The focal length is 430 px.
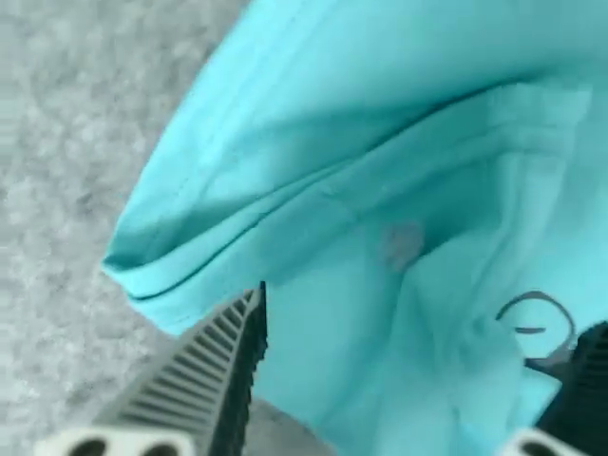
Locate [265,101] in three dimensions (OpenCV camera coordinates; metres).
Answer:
(-0.010, -0.035, 0.115)

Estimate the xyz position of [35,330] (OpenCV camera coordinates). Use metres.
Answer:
(-0.095, 0.035, 0.154)

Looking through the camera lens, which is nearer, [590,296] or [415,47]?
[415,47]

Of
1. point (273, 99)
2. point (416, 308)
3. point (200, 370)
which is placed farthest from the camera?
point (416, 308)

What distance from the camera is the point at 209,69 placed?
0.361ft

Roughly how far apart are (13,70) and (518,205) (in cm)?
14.7

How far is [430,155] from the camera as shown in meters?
0.13

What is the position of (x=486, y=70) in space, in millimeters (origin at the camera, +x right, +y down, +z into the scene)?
(50, -43, 116)

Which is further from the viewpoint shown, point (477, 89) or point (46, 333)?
point (46, 333)

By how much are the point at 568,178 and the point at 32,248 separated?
0.551 feet

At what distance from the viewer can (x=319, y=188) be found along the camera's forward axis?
0.13 meters

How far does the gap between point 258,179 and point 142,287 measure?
4.8 cm

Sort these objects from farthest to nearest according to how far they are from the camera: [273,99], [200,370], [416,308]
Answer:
[416,308], [273,99], [200,370]

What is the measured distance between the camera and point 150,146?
4.86 inches

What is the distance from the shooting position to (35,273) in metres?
0.14

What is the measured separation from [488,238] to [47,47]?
0.14m

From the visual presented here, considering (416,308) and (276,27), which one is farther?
(416,308)

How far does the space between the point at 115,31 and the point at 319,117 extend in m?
0.06

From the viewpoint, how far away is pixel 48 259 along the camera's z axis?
0.14 meters

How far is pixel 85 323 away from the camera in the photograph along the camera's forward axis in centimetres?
15.2

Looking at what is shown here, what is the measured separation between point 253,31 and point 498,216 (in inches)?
3.46

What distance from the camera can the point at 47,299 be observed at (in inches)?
5.83

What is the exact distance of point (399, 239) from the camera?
0.451ft
